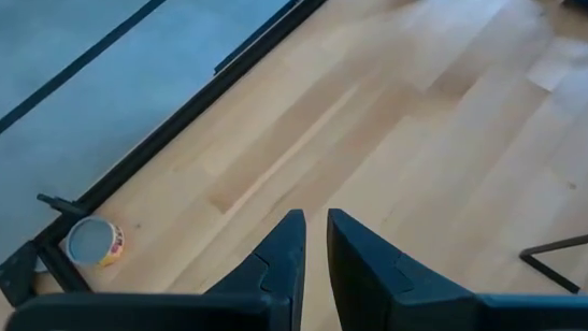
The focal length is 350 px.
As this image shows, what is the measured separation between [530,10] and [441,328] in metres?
0.731

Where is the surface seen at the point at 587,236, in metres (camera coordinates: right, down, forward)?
(0.292, 0.071, 0.355)

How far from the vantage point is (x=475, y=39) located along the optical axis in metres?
0.580

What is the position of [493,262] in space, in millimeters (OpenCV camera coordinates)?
(252, 123, 446)

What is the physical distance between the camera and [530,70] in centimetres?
55.2

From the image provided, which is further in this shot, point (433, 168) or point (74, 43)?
point (74, 43)

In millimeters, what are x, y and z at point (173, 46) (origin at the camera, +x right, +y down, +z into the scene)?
(-598, -589, 1697)

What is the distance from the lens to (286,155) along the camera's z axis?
1.690 ft

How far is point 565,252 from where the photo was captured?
44.8 centimetres

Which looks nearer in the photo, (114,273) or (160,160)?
(114,273)

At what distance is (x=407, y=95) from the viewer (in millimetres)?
546

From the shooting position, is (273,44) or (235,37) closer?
(273,44)

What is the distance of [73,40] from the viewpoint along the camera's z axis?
5.754 feet

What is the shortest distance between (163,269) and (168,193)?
10.6 cm

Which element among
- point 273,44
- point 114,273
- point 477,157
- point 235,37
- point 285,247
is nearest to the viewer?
point 285,247

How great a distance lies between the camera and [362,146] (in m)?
0.515

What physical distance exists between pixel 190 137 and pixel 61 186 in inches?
48.41

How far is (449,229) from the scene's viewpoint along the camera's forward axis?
0.465 metres

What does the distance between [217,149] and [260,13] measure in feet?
4.699

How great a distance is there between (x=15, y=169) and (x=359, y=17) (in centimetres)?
162.7

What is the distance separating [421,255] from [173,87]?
143.8 centimetres

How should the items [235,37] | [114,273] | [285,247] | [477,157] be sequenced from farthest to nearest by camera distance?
[235,37], [477,157], [114,273], [285,247]

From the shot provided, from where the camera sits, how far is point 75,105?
5.214 ft
